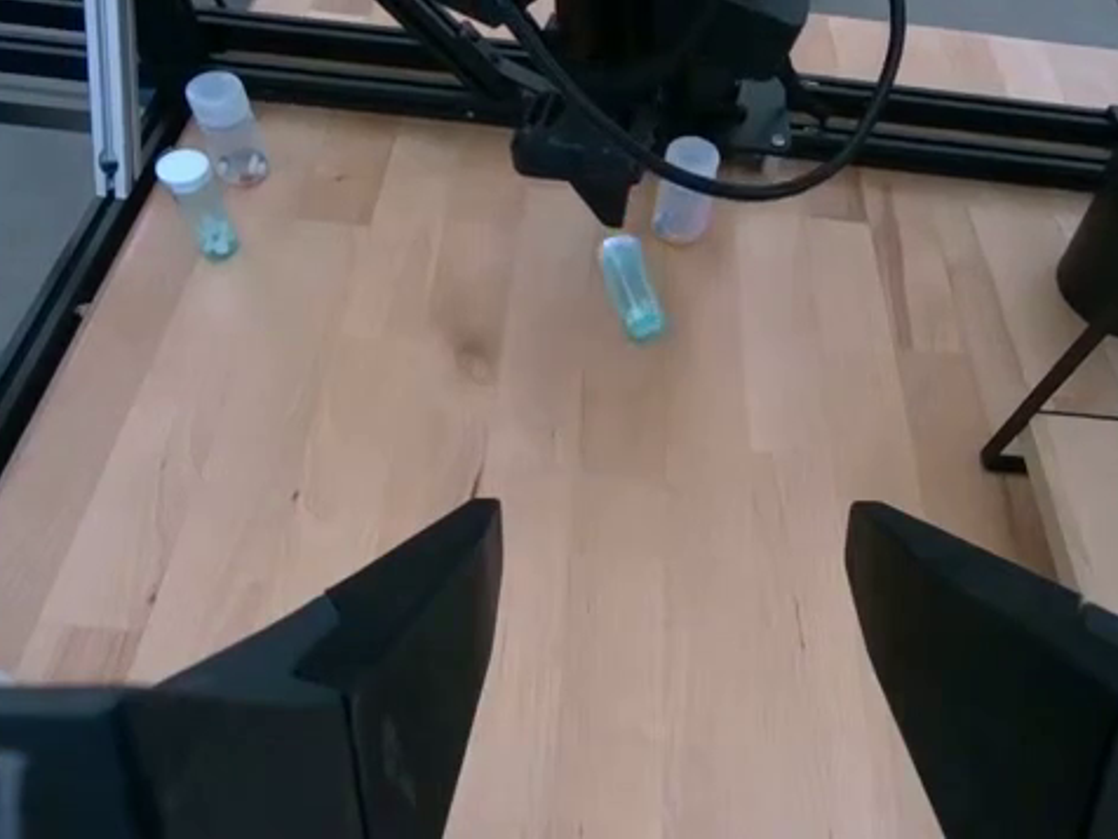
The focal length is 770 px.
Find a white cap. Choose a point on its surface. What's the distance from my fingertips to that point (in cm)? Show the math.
Where the fingertips would meet: pixel (675, 542), depth ~ 10.9 cm
White cap: pixel (214, 90), depth ~ 46.1 cm
Ahead = object depth - fingertip depth = 46.1 - 10.9 = 35.2 cm
Right of the fingertips ~ -24.6 cm
Down from the fingertips ~ -21.5 cm
Total distance = sqrt(ahead**2 + right**2 + down**2) = sqrt(35.2**2 + (-24.6)**2 + (-21.5)**2) = 48.0 cm
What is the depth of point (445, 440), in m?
0.408
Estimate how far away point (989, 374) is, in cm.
46.3
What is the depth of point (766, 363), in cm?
45.4
